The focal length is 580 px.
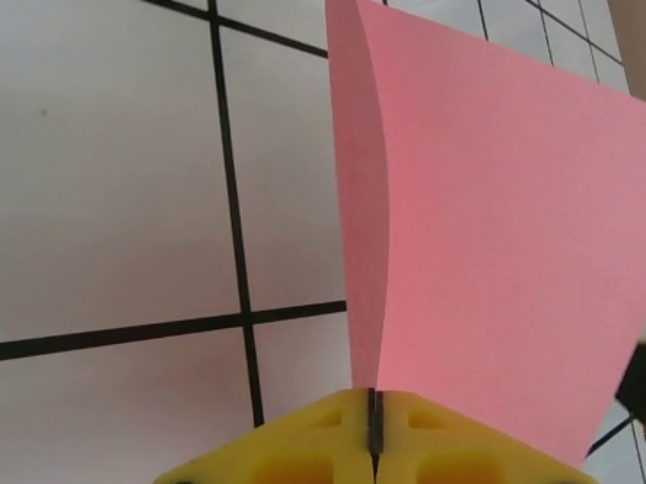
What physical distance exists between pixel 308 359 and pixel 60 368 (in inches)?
3.05

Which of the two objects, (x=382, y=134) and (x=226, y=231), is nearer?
(x=382, y=134)

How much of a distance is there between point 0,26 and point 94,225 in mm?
53

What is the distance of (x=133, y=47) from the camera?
0.169m

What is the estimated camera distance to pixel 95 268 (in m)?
0.151

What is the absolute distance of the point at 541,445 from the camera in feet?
0.384

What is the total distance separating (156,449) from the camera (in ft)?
0.502

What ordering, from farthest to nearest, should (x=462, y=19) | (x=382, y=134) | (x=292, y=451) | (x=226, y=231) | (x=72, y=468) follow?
1. (x=462, y=19)
2. (x=226, y=231)
3. (x=72, y=468)
4. (x=382, y=134)
5. (x=292, y=451)

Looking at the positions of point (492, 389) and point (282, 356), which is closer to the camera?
point (492, 389)

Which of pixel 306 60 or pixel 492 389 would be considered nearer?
pixel 492 389

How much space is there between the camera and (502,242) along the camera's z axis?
10.5cm

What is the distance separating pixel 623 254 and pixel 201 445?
118mm

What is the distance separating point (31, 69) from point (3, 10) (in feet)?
0.051

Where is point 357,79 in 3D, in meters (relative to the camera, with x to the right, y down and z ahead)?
(0.006, -0.029, 0.103)

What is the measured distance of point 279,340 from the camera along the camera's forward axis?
186 millimetres

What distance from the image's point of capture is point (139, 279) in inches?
6.22

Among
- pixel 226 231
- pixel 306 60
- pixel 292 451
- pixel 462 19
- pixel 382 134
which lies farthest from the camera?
pixel 462 19

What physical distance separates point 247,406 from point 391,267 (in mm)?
88

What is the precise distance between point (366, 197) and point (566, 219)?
1.48 inches

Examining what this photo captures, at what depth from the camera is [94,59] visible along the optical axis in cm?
16.1

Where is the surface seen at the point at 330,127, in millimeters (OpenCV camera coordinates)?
(3, -44, 222)

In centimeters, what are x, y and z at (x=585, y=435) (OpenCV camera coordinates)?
(5.5, 4.0, 11.8)

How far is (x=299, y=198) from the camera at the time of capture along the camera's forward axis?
204mm
